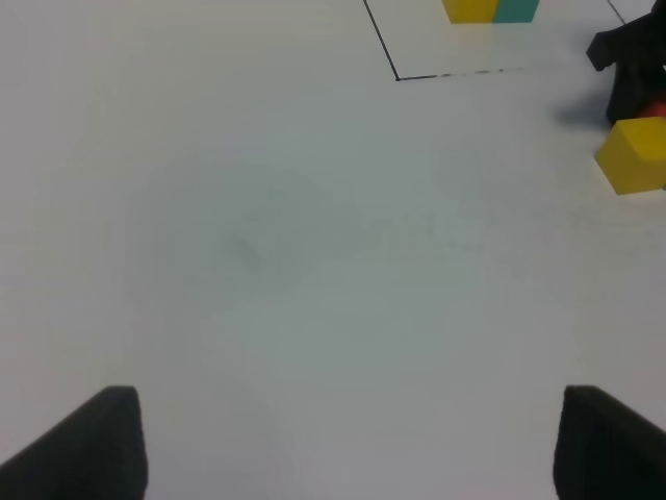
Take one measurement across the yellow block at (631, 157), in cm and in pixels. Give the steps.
Real size ≈ 5.0 cm
Edges: (631, 120), (631, 192)
Apparent size = 192 − 120 = 72 px
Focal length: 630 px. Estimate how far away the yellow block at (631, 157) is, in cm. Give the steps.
Depth = focal length × real size ÷ apparent size = 630 × 5.0 ÷ 72 = 43.8 cm
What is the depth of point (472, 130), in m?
0.49
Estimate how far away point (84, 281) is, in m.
0.38
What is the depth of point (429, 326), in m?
0.39
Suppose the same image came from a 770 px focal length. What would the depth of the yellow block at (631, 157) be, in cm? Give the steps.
Depth = focal length × real size ÷ apparent size = 770 × 5.0 ÷ 72 = 53.5 cm
